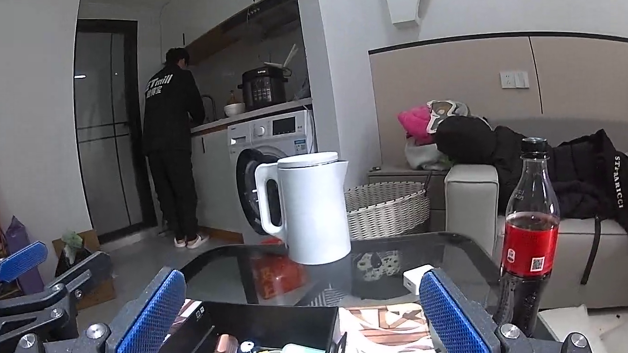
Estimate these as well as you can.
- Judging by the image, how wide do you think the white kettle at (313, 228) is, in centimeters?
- 19.7 centimeters.
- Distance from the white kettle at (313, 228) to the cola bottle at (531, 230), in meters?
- 0.430 meters.
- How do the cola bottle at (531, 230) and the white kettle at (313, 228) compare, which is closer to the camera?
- The cola bottle.
